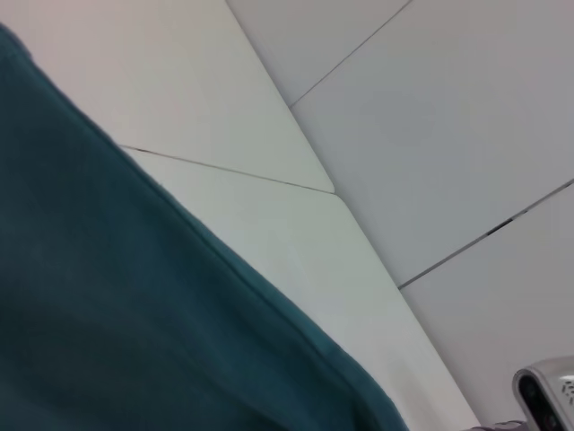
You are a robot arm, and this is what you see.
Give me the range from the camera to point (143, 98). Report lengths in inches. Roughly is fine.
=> ~24 inches
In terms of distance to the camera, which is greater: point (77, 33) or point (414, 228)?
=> Point (414, 228)
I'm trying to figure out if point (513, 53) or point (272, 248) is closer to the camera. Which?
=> Point (272, 248)
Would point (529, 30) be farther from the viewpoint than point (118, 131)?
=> Yes
